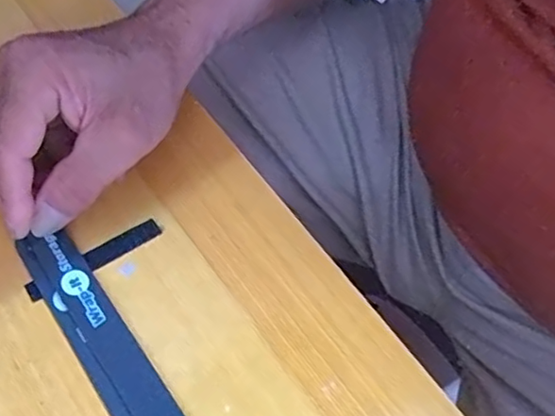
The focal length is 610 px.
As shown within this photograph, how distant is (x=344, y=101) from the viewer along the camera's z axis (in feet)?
1.478

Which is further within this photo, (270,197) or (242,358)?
(270,197)

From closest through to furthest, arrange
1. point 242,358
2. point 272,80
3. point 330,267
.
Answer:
point 242,358
point 330,267
point 272,80

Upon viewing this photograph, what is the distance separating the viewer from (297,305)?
0.960 ft

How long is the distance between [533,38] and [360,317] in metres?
0.145

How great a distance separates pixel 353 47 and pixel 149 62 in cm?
21.0

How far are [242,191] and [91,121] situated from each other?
3.49 inches

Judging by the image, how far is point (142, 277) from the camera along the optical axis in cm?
28.9

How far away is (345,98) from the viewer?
1.480ft

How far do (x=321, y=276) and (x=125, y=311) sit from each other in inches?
3.74

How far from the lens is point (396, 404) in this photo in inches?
10.97

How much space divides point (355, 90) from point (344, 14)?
0.182ft

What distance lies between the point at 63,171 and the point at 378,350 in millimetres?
164

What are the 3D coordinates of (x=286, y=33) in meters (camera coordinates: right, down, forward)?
(0.003, -0.122, 0.444)

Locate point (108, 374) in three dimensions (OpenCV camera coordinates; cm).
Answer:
(-7.5, 7.4, 26.2)

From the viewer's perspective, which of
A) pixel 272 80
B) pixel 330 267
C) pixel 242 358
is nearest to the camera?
pixel 242 358

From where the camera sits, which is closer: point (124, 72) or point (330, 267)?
point (124, 72)

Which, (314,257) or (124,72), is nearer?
(124,72)

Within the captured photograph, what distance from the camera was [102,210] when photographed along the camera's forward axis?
30.1 centimetres

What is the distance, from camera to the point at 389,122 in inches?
17.78

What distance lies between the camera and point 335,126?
45.0cm

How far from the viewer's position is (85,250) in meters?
0.291

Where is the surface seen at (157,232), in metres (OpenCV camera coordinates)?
(-0.061, 0.012, 0.302)
